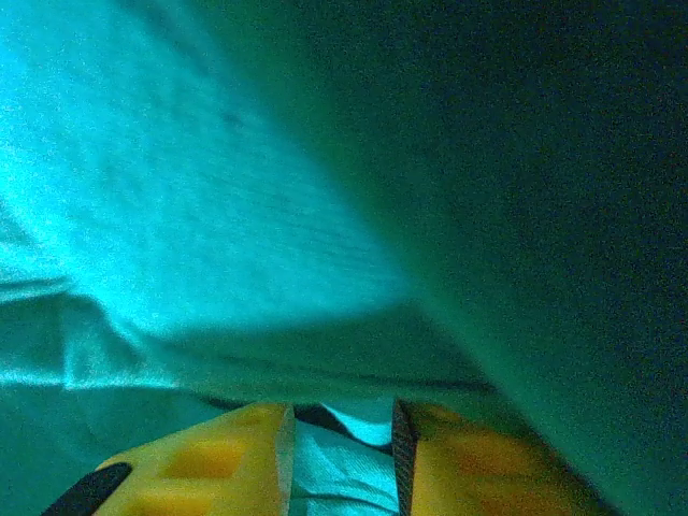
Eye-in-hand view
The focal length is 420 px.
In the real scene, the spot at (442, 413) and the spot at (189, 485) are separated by 4.6 centimeters, point to point.
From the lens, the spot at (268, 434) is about 7.2 centimeters away.
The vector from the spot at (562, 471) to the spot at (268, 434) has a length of 4.6 centimeters.
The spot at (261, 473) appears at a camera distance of 6.2 centimeters.
